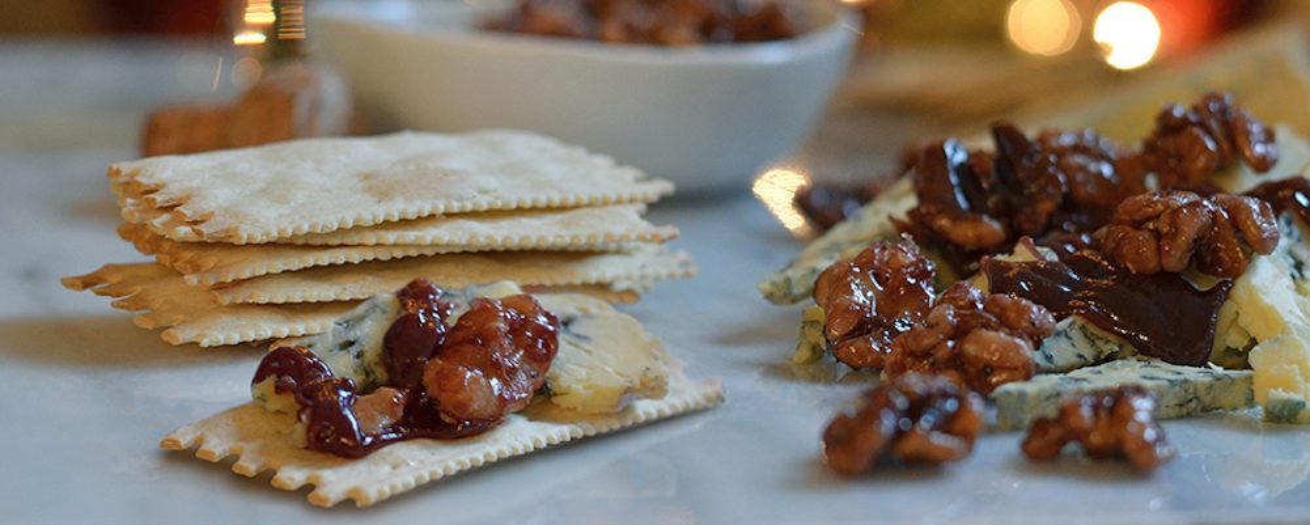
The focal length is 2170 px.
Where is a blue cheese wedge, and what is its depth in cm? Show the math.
Position in the image: (572, 376)
Endpoints: (250, 388), (668, 360)
Apparent size = √((668 − 250)² + (388 − 360)²) = 419 px
Real size ≈ 5.9 cm
Distance = focal length × real size ÷ apparent size = 2170 × 5.9 ÷ 419 = 30.6 cm
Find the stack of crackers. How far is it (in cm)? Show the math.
Position in the image: (372, 231)
Endpoints: (63, 283), (672, 189)
Apparent size = √((672 − 63)² + (283 − 189)²) = 616 px
Real size ≈ 9.6 cm
Distance = focal length × real size ÷ apparent size = 2170 × 9.6 ÷ 616 = 33.8 cm
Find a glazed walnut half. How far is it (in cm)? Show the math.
Position in the image: (1188, 232)
Endpoints: (1096, 236), (1277, 229)
Apparent size = √((1277 − 1096)² + (236 − 229)²) = 181 px
Real size ≈ 2.7 cm
Distance = focal length × real size ÷ apparent size = 2170 × 2.7 ÷ 181 = 32.4 cm
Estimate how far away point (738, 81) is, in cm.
43.3
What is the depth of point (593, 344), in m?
0.317
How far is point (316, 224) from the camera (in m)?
0.326
